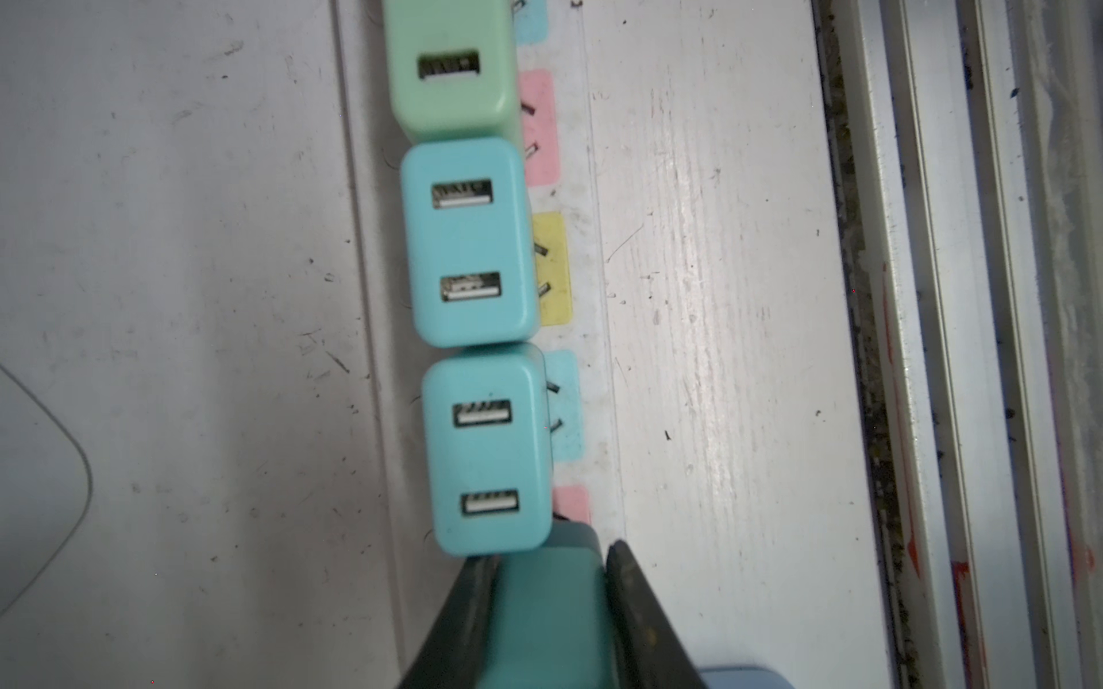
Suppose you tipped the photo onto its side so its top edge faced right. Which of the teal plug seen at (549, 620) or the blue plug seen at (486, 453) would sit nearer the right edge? The blue plug
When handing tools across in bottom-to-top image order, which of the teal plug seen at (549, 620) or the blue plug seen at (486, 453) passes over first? The teal plug
